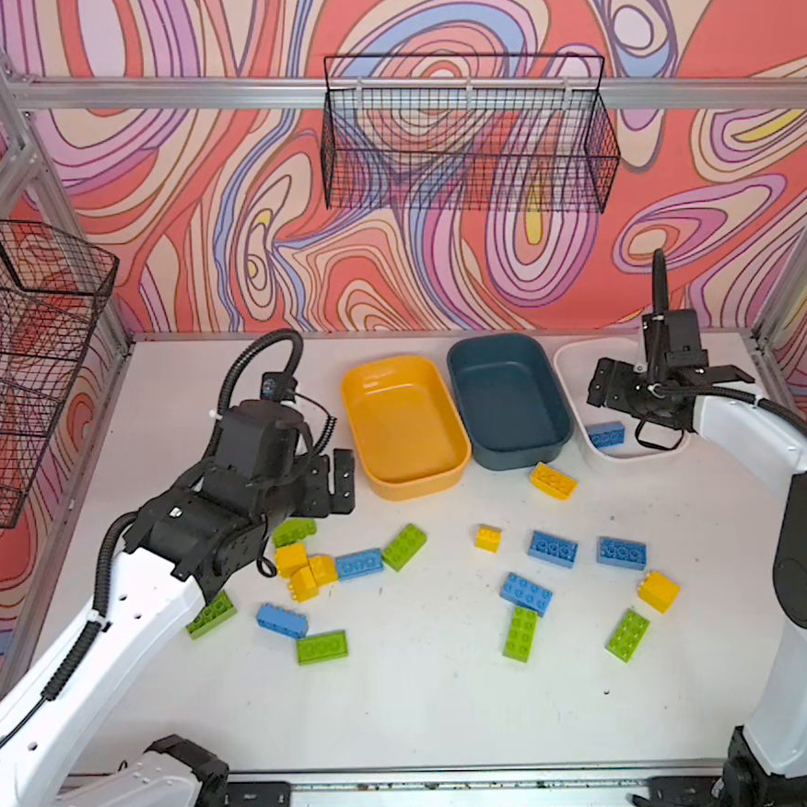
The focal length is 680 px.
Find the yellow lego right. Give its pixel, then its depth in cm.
(657, 590), 90.9 cm
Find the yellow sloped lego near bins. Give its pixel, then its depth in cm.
(550, 480), 102.5 cm
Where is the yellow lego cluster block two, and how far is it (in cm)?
(320, 571), 91.8 cm
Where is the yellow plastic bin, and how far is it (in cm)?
(412, 434), 110.1 cm
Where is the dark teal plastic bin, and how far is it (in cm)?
(515, 388), 114.3 cm
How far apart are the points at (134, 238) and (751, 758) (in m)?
1.113
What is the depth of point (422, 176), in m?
1.061
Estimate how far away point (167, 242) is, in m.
1.131
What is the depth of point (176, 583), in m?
0.484
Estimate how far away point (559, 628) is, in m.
0.895
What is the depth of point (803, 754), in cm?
62.2
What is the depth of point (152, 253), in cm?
115.1
